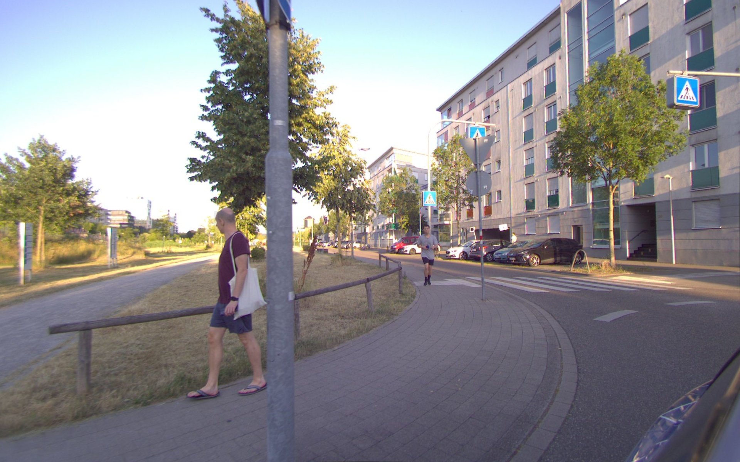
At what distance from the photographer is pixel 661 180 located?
2116 cm

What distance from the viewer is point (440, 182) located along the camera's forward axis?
3283 centimetres

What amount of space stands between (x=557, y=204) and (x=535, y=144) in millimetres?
5570

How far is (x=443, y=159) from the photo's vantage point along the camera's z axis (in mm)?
32881

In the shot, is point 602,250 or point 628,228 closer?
point 628,228

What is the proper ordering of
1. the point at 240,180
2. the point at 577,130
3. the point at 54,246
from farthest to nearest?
the point at 54,246 → the point at 577,130 → the point at 240,180

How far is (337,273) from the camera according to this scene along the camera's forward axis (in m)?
14.6

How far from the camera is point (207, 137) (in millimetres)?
6972

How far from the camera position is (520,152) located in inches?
1315

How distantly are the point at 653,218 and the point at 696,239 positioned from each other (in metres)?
4.27

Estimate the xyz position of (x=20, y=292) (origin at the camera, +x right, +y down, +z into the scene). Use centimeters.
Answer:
(-975, 178, 1081)

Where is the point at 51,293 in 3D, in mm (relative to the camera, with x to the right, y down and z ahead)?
(-8816, 1816, 10743)

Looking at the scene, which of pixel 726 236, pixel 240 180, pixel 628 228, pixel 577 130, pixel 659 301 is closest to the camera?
pixel 240 180

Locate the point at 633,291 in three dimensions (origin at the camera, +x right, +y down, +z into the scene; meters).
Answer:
(7.03, 1.63, 10.03)

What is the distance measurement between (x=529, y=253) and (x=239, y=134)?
57.6ft

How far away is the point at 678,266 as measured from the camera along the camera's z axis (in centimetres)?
1704

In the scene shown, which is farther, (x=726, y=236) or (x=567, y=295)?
(x=726, y=236)

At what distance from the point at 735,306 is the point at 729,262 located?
14.0 metres

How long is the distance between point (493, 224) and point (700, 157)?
18164mm

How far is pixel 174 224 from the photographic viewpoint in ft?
163

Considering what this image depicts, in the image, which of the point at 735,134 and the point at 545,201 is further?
the point at 545,201

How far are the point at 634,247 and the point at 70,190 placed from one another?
105ft

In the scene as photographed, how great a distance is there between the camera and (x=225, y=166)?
7.19 metres
